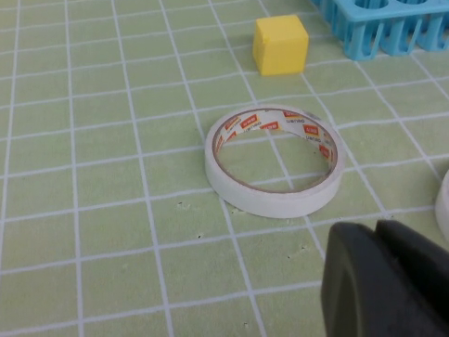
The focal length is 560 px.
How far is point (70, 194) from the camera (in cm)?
39.6
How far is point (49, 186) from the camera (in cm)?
40.3
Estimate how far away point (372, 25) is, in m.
0.468
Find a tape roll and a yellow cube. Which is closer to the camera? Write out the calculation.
Tape roll: pixel (295, 202), depth ~ 36.0 cm
Yellow cube: pixel (280, 42), depth ~ 46.2 cm
Compare the depths: 36.0 < 46.2
Closer to the camera: tape roll
